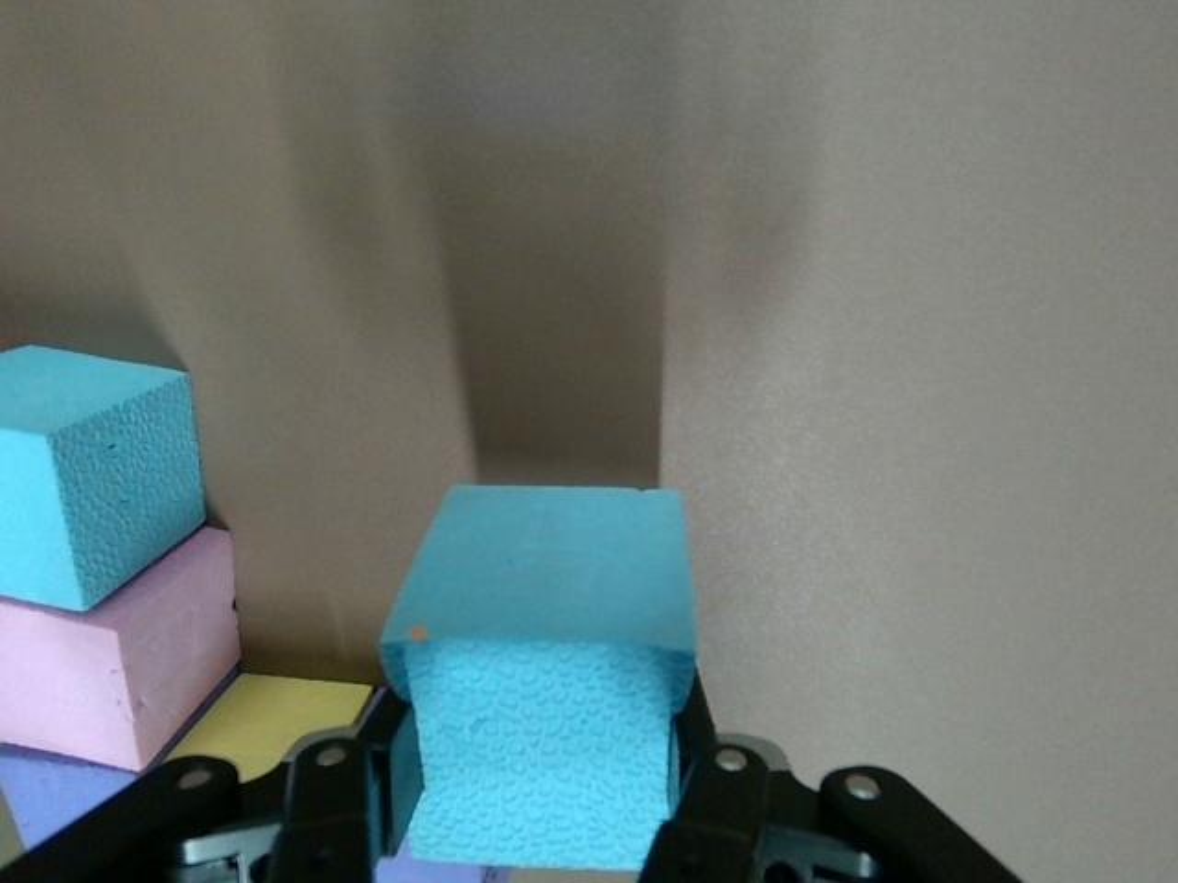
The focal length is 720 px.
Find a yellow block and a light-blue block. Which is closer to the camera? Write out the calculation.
Yellow block: at (264, 712), depth ≈ 27.3 cm
Light-blue block: at (100, 458), depth ≈ 21.0 cm
Comparison: 21.0 < 27.3
Closer: light-blue block
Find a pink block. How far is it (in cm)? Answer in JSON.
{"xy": [100, 685], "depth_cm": 22.5}
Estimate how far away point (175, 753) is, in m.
0.25
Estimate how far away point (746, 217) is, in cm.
19.9
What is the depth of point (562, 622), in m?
0.13
